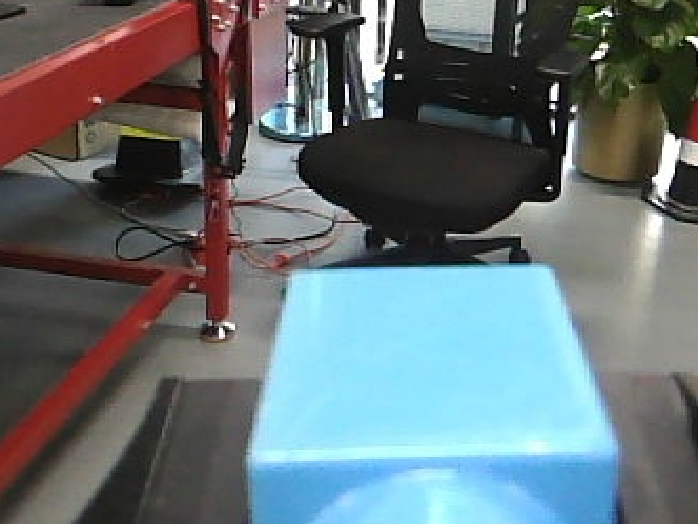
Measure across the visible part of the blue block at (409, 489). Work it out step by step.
Real span ≈ 2.9 cm
Opposite edges: (251, 494), (619, 484)
Span in the image = sqrt((619 - 251)^2 + (494 - 484)^2) = 368 px
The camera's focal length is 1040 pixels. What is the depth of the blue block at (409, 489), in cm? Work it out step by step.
Depth = focal length * real span / span in the image = 1040 * 2.9 / 368 = 8.2 cm
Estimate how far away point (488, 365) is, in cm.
9.0
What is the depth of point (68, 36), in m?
1.642
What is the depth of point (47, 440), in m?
1.846
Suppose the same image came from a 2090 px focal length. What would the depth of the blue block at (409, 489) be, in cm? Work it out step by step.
Depth = focal length * real span / span in the image = 2090 * 2.9 / 368 = 16.5 cm
